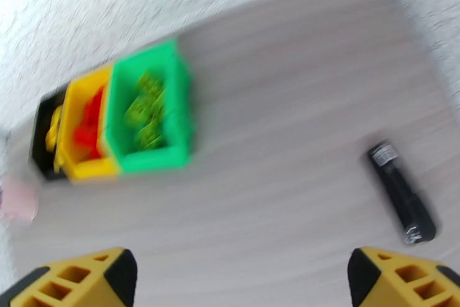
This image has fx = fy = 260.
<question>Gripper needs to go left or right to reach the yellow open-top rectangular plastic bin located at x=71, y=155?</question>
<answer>Easy: left.</answer>
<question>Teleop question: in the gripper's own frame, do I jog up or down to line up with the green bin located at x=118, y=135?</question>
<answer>In the gripper frame, pointing straight at the green bin located at x=118, y=135 requires the gripper to move down.</answer>
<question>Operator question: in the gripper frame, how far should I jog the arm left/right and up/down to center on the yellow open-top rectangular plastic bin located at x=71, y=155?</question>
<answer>It's 31.4 centimetres left and 12.1 centimetres down in the gripper's frame.</answer>
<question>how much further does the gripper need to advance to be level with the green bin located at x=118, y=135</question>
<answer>Close to 26.9 centimetres.</answer>
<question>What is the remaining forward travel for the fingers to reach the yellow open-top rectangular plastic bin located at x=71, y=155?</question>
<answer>Roughly 27.1 centimetres.</answer>
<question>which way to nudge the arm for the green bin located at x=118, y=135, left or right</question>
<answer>left</answer>
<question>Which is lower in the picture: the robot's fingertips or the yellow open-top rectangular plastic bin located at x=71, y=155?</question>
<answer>In the picture, the robot's fingertips appear lower than the yellow open-top rectangular plastic bin located at x=71, y=155.</answer>
